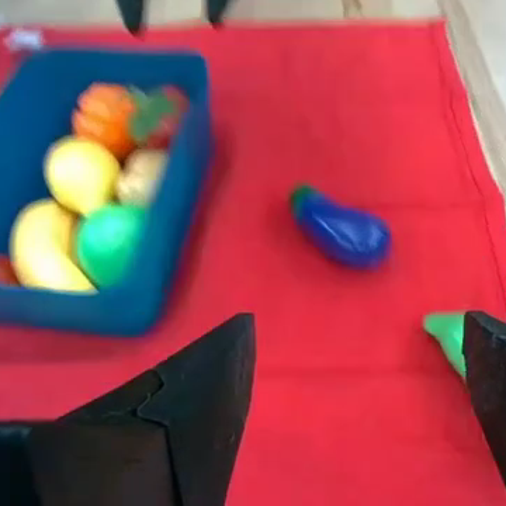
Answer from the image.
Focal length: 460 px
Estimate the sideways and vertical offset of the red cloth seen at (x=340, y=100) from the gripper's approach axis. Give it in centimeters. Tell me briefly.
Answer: Move 1.6 cm right and 5.0 cm up.
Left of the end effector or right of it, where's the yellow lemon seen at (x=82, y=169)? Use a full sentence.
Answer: In the photo, the yellow lemon seen at (x=82, y=169) is found to the left of the gripper.
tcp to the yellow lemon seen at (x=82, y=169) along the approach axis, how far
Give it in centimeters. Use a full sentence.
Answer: Projected onto the approach axis, the distance from the fingertips to the yellow lemon seen at (x=82, y=169) comes to 17.2 cm.
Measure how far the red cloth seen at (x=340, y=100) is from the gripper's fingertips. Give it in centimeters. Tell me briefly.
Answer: Distance from the fingertips to the red cloth: 29.5 cm.
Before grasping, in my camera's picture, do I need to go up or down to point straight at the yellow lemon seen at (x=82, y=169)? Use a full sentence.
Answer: To face the yellow lemon seen at (x=82, y=169) head-on, the arm should shift in its camera frame up.
